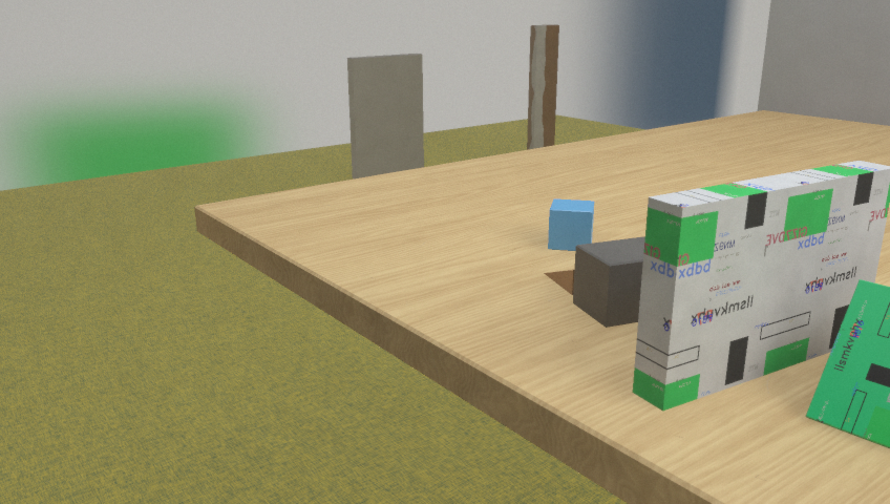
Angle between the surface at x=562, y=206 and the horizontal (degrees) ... 2
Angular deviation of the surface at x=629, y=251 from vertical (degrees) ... 90
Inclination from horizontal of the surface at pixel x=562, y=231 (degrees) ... 90
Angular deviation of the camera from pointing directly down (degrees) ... 71
